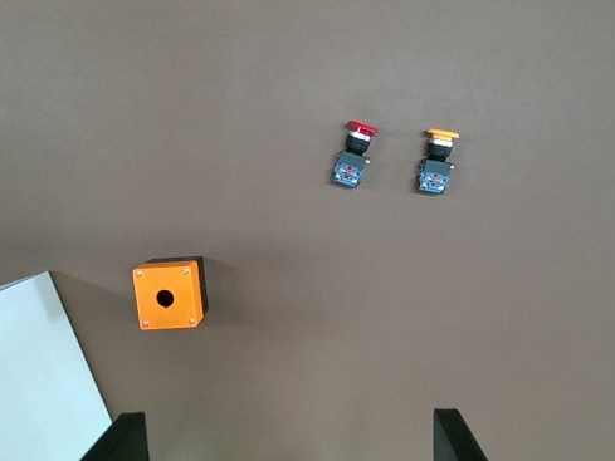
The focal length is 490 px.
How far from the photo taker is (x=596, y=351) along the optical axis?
0.645 metres

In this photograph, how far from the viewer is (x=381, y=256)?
63.8cm

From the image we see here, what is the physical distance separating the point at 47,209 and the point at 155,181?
15.0cm

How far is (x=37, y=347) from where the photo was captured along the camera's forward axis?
1.912 ft

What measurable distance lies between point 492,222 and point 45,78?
0.597 meters

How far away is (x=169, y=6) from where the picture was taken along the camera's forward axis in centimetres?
60.2

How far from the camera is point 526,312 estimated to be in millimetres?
641

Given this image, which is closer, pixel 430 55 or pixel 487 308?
pixel 430 55

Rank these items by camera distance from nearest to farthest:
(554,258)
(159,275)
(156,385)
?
(159,275), (554,258), (156,385)

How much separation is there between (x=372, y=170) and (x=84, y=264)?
1.316 ft

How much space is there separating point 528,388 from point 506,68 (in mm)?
429

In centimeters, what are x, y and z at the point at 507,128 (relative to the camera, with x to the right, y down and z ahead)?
(25.2, -12.8, 60.6)

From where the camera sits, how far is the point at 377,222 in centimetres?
63.2

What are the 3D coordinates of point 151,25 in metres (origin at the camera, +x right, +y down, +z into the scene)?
(-0.191, -0.252, 0.607)

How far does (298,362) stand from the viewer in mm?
664

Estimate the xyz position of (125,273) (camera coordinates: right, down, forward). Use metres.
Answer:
(-0.243, 0.057, 0.655)

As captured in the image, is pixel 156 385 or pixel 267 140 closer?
pixel 267 140

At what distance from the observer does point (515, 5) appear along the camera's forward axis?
584 mm

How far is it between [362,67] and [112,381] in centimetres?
54.0

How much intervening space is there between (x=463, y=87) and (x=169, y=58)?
36.7 cm

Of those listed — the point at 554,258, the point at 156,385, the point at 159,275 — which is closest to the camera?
the point at 159,275

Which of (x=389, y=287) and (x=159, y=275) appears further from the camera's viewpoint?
(x=389, y=287)

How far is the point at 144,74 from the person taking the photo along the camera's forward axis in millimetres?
616
